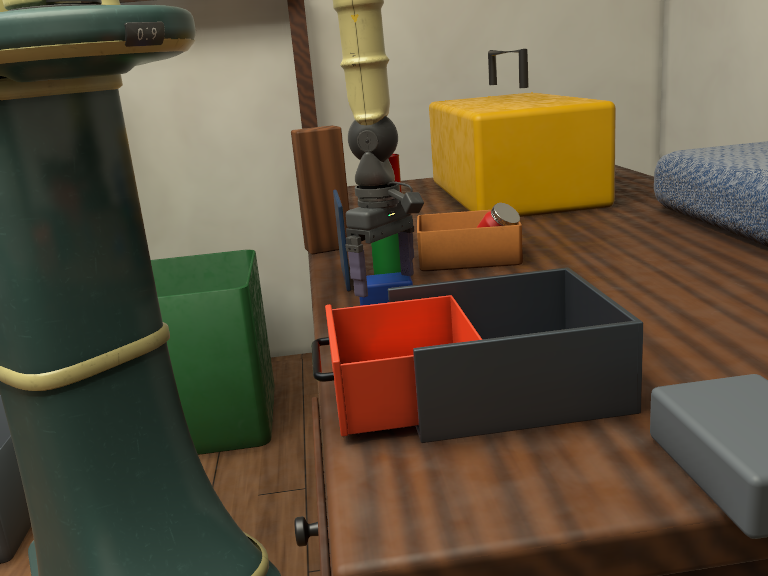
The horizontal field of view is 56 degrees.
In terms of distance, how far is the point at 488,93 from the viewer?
289.3 centimetres

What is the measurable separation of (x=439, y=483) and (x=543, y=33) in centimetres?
251.7

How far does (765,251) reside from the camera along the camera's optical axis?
134.8 centimetres

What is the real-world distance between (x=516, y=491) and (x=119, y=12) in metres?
0.79

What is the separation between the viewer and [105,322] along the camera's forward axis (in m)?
1.22

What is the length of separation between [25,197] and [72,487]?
48.8 cm

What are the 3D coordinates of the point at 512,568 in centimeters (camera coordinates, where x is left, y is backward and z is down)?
(-11.0, -61.7, 23.9)

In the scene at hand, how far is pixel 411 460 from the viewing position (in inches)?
29.72

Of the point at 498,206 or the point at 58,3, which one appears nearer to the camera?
the point at 58,3

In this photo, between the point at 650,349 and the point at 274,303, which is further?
the point at 274,303

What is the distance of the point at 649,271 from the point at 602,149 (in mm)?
550

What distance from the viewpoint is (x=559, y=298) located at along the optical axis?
990 mm

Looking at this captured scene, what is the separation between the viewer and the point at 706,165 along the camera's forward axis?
1521mm

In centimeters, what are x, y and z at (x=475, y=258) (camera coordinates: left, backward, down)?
(-17.6, -139.2, -5.7)

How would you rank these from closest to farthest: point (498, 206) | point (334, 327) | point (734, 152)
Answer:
point (334, 327) < point (498, 206) < point (734, 152)

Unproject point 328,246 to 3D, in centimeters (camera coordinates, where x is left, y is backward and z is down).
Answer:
(12.4, -161.1, -9.2)

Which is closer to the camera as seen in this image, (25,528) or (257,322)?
(25,528)

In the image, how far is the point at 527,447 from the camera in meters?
0.76

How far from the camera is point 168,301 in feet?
7.22

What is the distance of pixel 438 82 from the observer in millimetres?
2857

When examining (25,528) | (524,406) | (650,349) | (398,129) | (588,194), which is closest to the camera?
(524,406)

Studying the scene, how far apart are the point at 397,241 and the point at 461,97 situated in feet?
5.72

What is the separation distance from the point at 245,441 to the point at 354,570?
6.012ft
